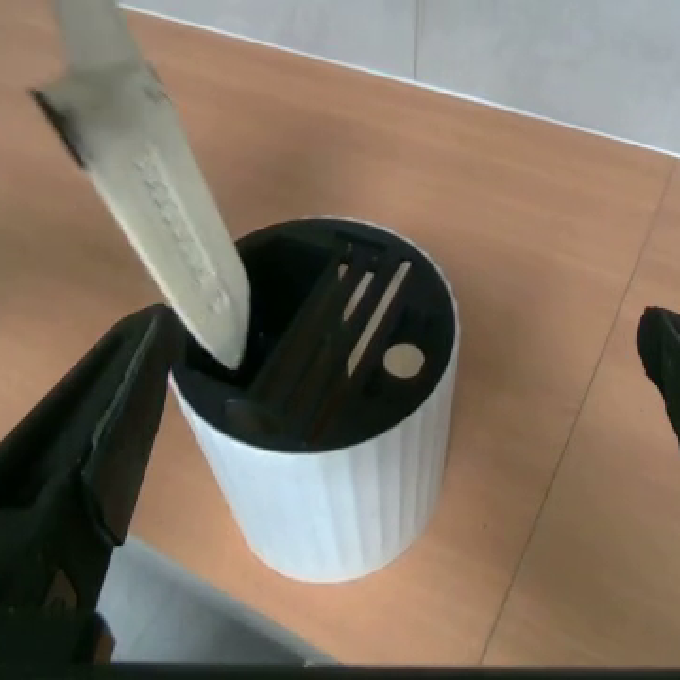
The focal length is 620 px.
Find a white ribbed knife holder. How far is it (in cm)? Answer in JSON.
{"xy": [320, 424], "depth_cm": 28.9}
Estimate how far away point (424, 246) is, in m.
0.572
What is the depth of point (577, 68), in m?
0.593
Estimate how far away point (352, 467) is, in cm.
29.6
